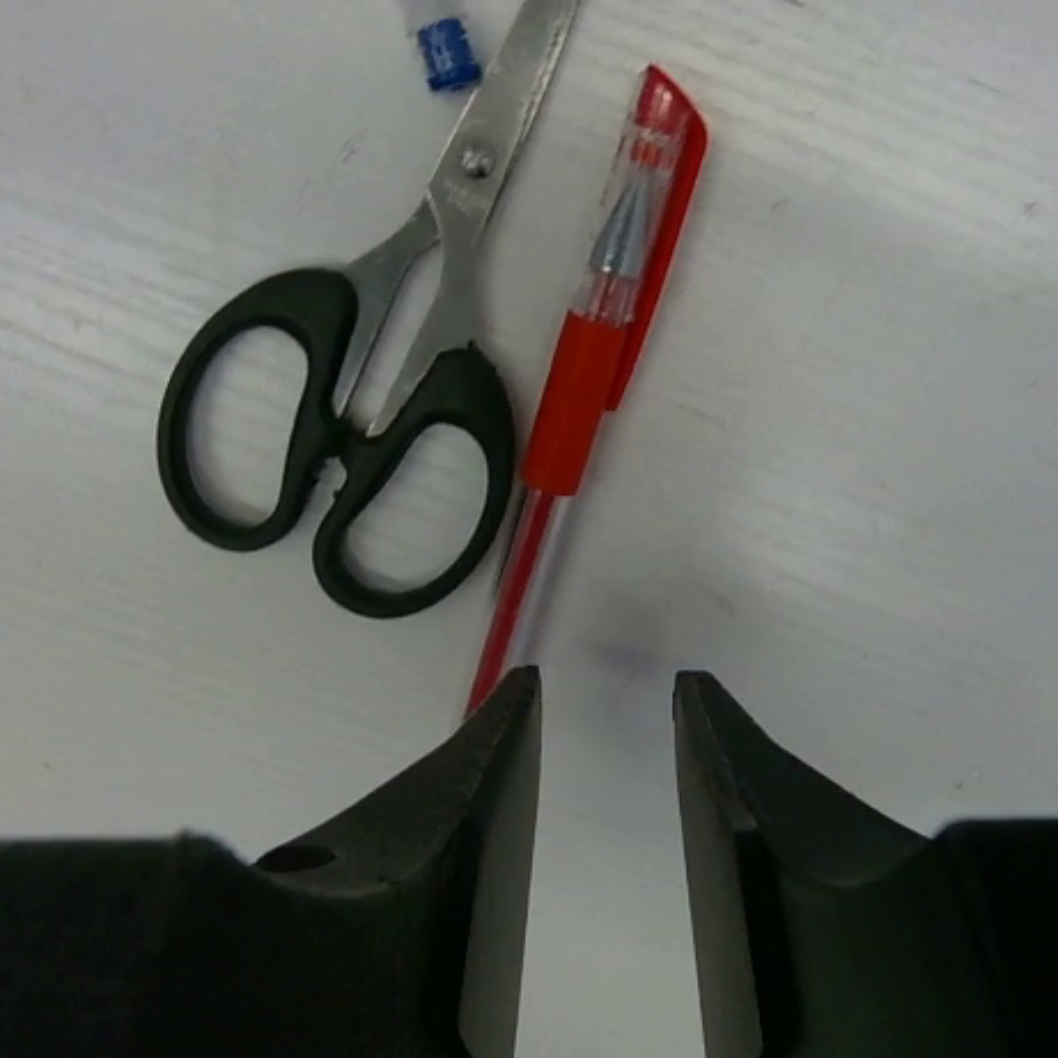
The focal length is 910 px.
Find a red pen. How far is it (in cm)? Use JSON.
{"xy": [664, 136], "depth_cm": 13.4}
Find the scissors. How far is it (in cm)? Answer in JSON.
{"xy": [333, 310], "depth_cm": 14.4}
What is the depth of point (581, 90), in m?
0.136
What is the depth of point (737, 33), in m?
0.133
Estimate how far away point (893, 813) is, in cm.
18.4
